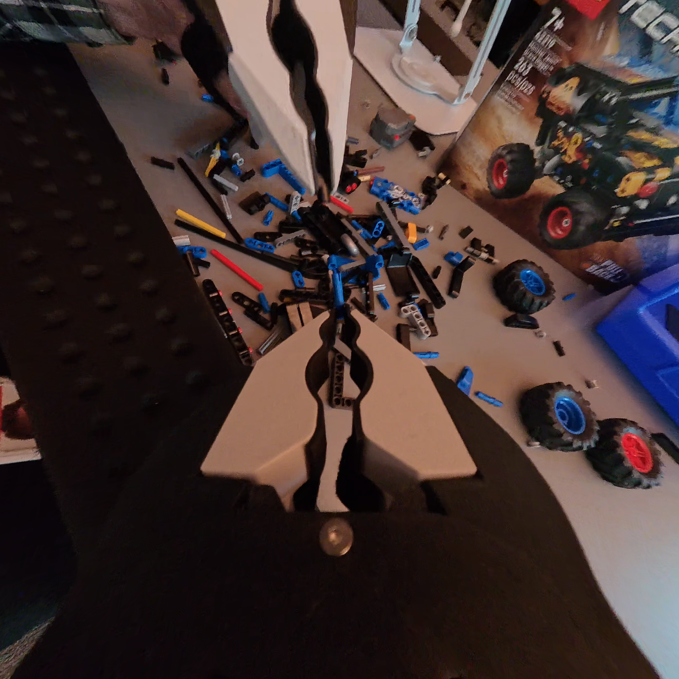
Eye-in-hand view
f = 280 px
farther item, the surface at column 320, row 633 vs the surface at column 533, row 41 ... the surface at column 533, row 41
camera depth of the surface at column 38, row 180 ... 17.7 centimeters
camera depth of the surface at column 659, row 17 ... 20.0 centimeters
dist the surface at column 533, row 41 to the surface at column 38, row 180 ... 38.3 centimeters
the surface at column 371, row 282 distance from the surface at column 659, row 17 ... 26.9 centimeters
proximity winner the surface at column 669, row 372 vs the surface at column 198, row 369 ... the surface at column 198, row 369
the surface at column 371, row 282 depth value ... 23.8 centimeters
